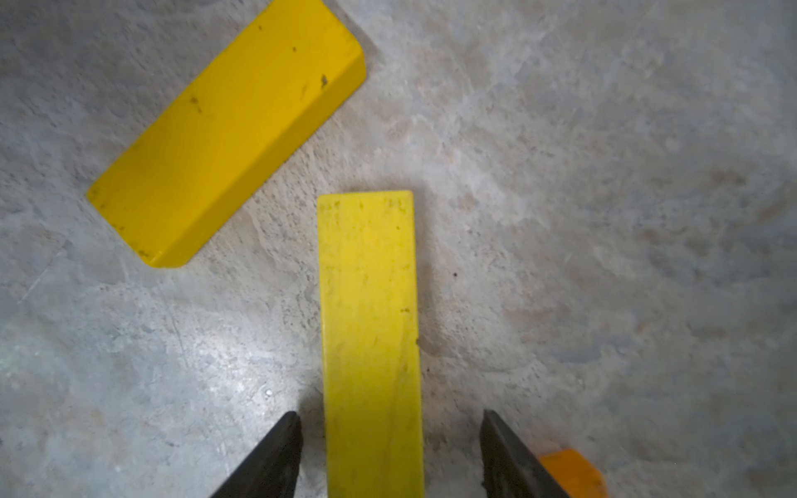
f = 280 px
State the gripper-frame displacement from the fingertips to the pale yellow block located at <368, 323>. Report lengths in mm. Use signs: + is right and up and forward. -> -6, 38, 2
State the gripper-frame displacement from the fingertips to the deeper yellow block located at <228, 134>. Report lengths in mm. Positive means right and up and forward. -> -50, 82, 32
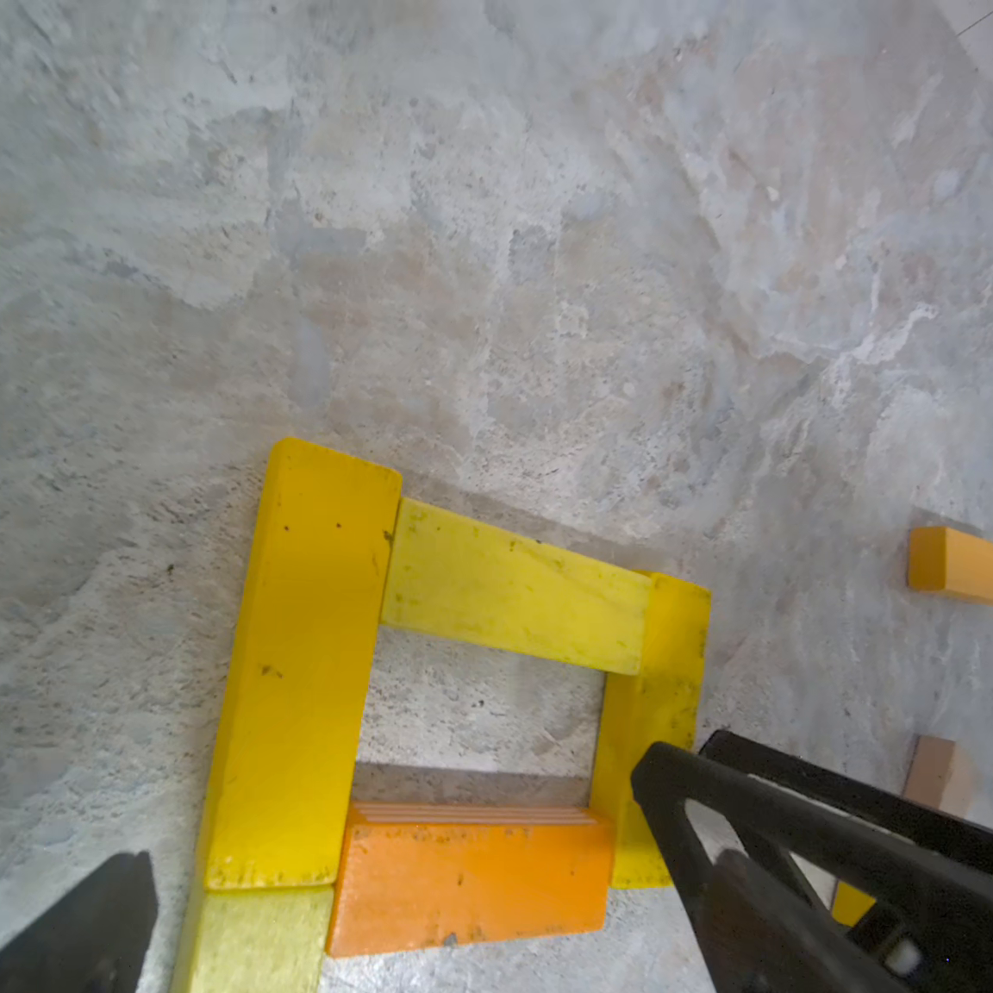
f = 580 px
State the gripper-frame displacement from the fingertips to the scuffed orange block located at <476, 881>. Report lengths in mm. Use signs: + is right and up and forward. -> 12, -48, 31
